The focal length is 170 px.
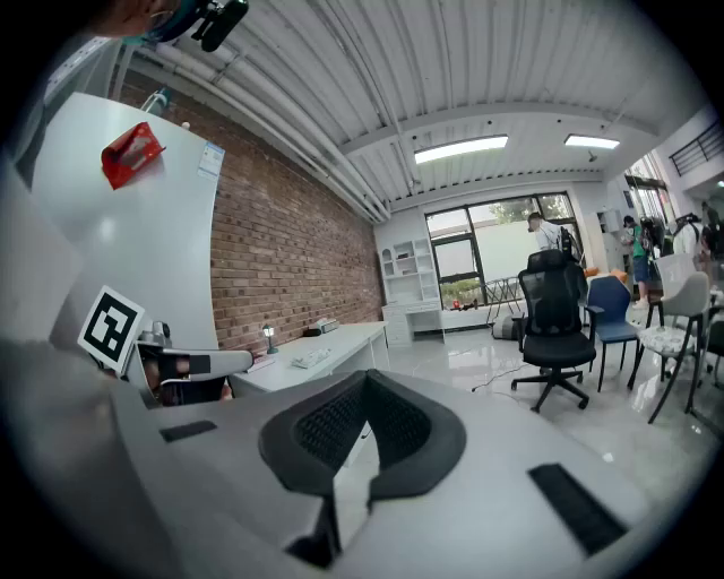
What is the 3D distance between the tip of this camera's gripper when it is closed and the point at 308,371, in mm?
643

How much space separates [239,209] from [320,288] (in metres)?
1.013

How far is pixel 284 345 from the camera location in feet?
3.656

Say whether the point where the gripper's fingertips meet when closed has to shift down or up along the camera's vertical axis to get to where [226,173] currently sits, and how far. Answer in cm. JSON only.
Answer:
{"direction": "up", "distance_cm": 83.5}

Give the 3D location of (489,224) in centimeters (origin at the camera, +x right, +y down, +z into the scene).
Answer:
(252.5, -127.4, 294.4)

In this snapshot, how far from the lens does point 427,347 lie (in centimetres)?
262.0

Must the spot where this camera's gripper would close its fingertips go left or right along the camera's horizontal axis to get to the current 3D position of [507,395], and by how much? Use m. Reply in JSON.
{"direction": "right", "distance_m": 1.146}

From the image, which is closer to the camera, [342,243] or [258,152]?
[258,152]

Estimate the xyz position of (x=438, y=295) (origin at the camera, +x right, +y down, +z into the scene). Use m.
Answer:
(1.278, 0.152, 2.863)

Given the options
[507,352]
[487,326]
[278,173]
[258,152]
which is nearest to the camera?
[258,152]

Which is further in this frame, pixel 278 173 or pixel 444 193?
pixel 444 193

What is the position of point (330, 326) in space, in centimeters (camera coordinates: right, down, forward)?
(-30.2, 34.7, 148.0)

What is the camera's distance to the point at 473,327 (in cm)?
291.7

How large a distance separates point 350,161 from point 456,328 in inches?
132.49

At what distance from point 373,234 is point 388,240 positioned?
359mm

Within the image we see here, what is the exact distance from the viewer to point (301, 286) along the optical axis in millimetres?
1457

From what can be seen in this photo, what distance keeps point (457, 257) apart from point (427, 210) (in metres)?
1.159

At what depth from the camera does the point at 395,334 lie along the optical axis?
9.639 feet

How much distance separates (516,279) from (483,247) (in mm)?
901

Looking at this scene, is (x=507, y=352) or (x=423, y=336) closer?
(x=507, y=352)

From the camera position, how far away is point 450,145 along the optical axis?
1.476 metres

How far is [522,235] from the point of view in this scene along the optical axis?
265.8 cm

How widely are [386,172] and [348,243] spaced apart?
134.1cm

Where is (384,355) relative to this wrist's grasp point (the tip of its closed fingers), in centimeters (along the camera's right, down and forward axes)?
(18.3, 58.7, 142.4)

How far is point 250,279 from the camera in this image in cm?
101.5

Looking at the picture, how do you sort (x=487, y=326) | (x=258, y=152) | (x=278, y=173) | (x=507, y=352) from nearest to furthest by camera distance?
(x=258, y=152) < (x=278, y=173) < (x=507, y=352) < (x=487, y=326)

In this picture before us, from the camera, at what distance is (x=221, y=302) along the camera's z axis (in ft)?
2.667
